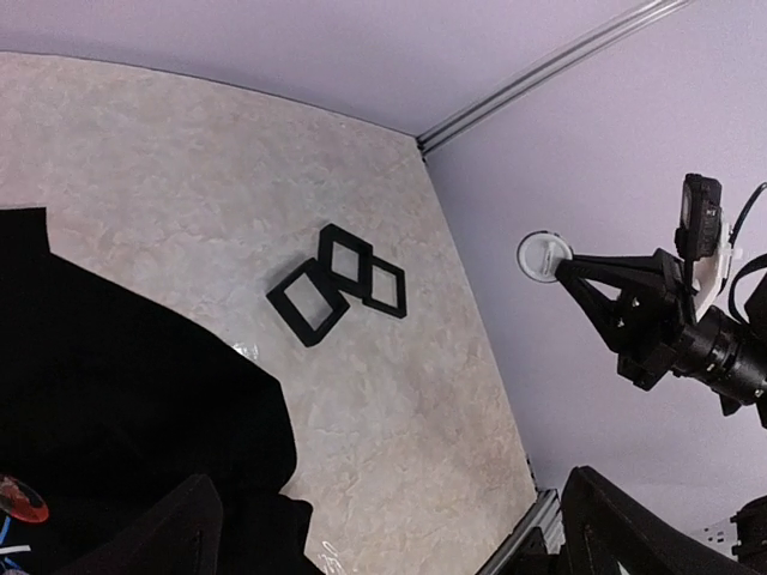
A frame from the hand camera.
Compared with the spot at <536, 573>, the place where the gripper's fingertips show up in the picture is higher.
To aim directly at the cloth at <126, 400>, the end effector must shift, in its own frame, down.
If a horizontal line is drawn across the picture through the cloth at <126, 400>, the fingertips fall below it.
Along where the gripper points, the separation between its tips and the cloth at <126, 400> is 14 cm.
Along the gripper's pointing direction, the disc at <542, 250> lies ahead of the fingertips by 21 cm.
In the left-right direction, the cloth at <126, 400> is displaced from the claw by 19 cm left.
